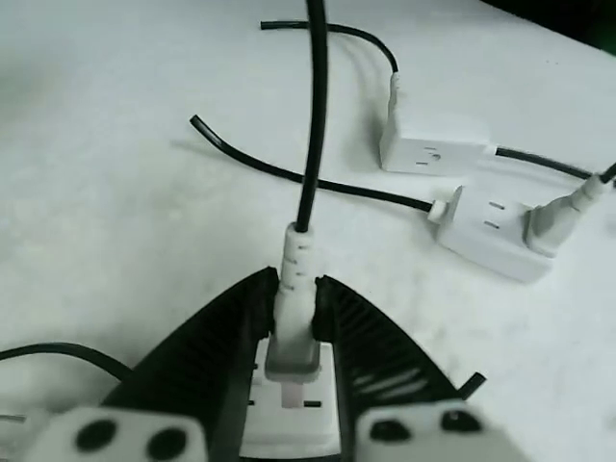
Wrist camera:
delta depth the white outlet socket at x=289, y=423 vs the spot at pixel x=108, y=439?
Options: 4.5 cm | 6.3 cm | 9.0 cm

9.0 cm

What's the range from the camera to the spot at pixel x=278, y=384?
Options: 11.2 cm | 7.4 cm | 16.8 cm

16.8 cm

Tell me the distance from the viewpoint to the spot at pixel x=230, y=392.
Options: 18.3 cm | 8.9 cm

8.9 cm

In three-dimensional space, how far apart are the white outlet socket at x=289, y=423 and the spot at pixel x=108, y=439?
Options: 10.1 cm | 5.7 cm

10.1 cm

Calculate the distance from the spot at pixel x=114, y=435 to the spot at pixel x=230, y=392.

2.4 cm.

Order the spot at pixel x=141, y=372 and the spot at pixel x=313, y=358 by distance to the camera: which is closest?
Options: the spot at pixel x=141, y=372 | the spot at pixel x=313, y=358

the spot at pixel x=141, y=372

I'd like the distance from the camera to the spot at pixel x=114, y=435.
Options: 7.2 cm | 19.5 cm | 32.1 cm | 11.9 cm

7.2 cm

